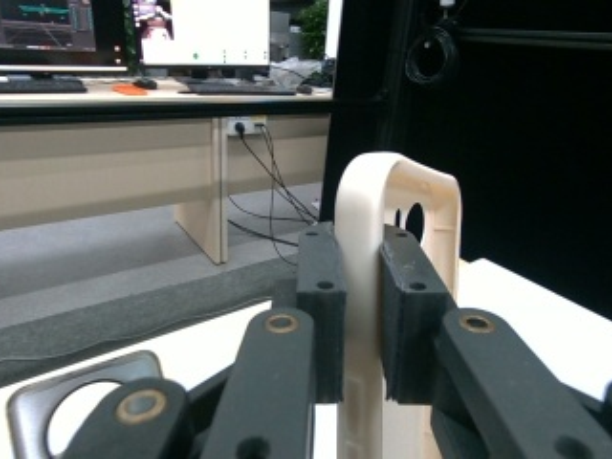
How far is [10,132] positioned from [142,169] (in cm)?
40.7

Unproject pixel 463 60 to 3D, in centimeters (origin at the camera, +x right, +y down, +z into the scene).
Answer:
(48.5, -52.0, 125.6)

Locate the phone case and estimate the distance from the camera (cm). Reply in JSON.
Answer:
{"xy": [358, 213], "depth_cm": 9.6}

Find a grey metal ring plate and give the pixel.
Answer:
(77,406)

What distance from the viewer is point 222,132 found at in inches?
64.40

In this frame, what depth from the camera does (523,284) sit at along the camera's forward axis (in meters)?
0.615

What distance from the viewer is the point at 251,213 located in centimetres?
240.7

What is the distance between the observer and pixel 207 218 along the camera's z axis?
188.8 centimetres

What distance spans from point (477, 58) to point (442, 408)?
4.477 feet

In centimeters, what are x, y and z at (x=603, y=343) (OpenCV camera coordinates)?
(36.9, 14.1, 50.0)

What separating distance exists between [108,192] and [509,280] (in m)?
1.391

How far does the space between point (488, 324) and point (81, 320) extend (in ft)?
5.550

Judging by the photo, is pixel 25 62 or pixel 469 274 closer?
pixel 469 274

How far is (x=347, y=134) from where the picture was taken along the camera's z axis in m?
1.513

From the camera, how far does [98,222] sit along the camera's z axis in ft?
7.294

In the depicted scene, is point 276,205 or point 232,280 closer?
point 232,280

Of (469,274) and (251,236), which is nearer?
(469,274)

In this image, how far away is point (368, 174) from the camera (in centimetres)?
10.1

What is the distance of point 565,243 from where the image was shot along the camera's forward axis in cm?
111.9
